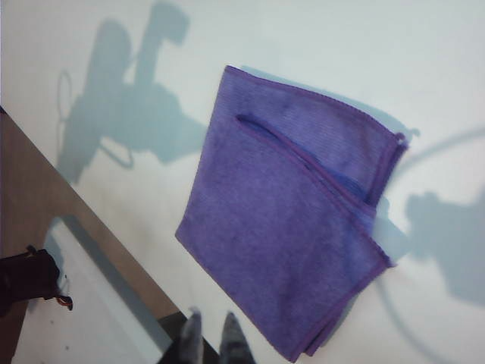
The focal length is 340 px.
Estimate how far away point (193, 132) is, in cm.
31.5
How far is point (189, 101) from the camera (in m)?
0.316
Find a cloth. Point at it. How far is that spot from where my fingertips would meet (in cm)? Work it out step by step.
Where the fingertips would meet: pixel (214, 315), depth ≈ 9.6 cm
Cloth: pixel (292, 228), depth ≈ 23.8 cm
Forward = object depth − fingertip depth = 23.8 − 9.6 = 14.2 cm
Right of the fingertips ≈ 4.0 cm
Down from the fingertips ≈ -0.4 cm
Distance = √(forward² + right² + down²) = √(14.2² + 4.0² + (-0.4)²) = 14.8 cm
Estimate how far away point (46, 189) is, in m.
2.180
